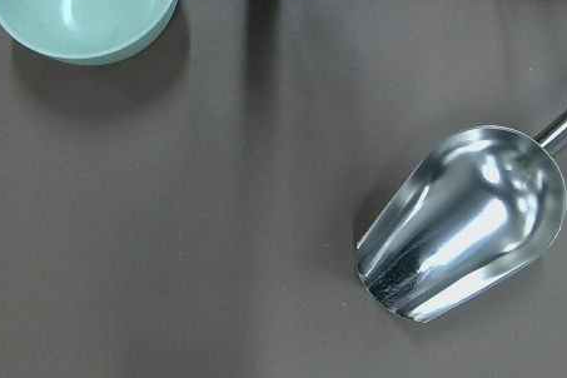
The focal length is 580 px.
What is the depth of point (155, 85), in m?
0.44
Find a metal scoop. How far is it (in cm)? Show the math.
Location: (480, 210)
Opposite edges: (467, 130), (561, 224)
Apparent size = √((561 − 467)² + (224 − 130)²) = 133 px
True size ≈ 8.6 cm
Depth = focal length × true size ÷ apparent size = 580 × 8.6 ÷ 133 = 37.5 cm
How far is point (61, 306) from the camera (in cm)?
41.0
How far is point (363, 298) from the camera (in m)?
0.41
